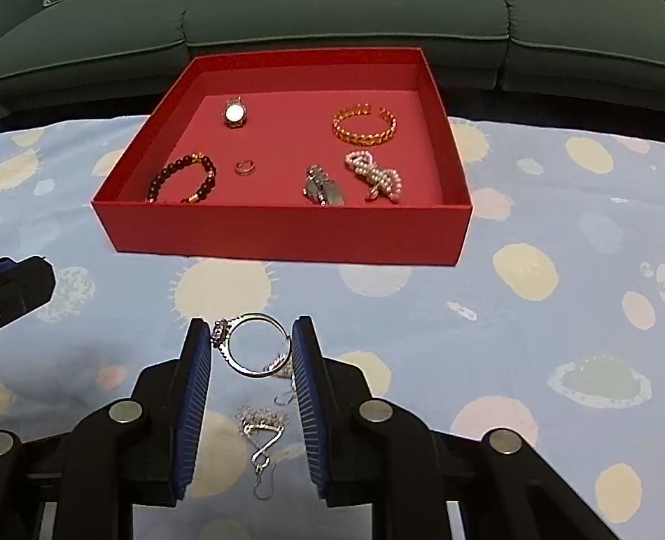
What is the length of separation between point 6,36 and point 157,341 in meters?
1.236

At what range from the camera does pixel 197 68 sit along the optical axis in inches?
15.83

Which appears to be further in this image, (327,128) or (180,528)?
(327,128)

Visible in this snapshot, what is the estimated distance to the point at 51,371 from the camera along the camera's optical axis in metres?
0.222

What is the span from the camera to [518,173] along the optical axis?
1.073 ft

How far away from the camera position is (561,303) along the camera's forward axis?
0.248 meters

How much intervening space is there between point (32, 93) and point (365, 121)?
42.38 inches

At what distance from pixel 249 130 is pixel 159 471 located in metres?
0.360

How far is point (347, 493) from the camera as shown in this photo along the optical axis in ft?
0.239

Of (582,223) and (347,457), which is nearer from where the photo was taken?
(347,457)

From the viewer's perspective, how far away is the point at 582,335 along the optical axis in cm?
23.2

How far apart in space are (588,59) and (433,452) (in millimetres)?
968

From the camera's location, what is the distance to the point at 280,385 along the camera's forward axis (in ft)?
0.734

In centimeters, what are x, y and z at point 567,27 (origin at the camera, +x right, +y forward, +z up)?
(52.4, 70.3, 47.3)

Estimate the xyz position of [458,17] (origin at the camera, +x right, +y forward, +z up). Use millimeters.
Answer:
(277, 737, 491)

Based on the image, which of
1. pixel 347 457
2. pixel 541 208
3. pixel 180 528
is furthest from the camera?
pixel 541 208

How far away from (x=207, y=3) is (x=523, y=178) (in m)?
0.815

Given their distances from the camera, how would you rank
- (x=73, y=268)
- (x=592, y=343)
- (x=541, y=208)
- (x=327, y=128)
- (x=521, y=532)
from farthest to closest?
(x=327, y=128) > (x=541, y=208) > (x=73, y=268) > (x=592, y=343) > (x=521, y=532)

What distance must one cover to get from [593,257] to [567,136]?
154 millimetres

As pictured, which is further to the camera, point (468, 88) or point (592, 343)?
point (468, 88)

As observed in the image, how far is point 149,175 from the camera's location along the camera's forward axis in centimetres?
32.4

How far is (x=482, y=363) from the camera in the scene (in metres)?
0.227

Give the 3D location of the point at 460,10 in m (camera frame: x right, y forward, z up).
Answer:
(0.286, 0.733, 0.507)
